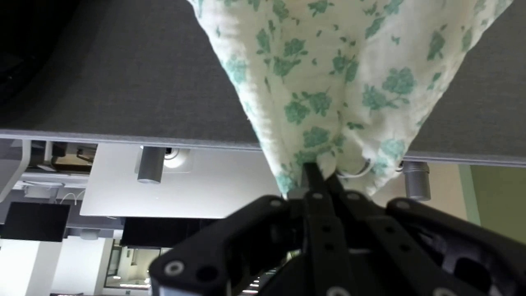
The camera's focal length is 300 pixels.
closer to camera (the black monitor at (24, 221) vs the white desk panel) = The white desk panel.
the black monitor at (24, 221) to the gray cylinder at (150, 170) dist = 303.8 centimeters.
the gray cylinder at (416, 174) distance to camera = 74.0 centimeters.
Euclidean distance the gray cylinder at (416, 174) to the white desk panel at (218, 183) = 51.2 centimeters.
